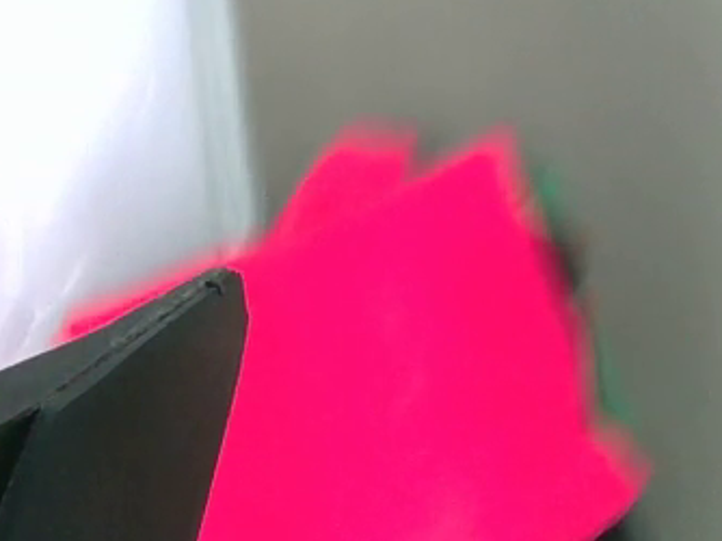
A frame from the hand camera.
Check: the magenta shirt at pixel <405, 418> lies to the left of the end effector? yes
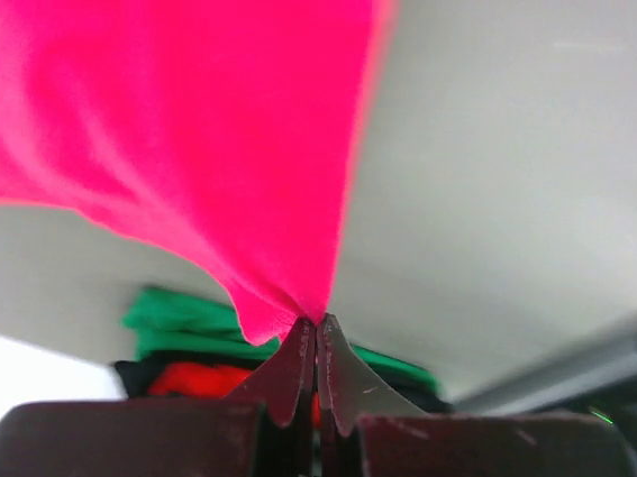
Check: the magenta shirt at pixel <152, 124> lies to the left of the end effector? yes
